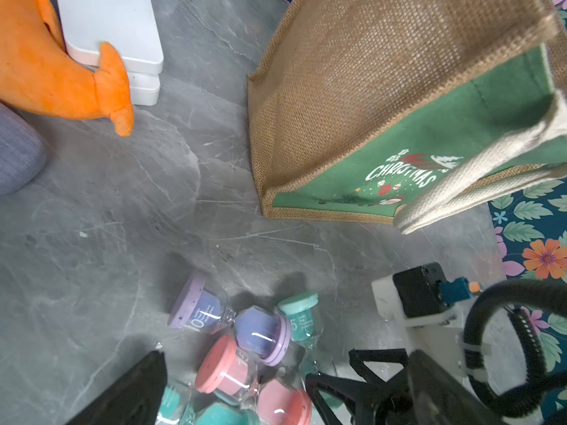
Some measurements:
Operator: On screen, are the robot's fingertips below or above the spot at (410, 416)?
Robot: Above
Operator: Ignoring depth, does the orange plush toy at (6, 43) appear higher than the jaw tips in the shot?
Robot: Yep
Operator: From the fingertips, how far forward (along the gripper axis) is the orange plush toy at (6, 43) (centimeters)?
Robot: Roughly 12.6 centimeters
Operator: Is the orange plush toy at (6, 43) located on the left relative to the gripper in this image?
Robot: Yep
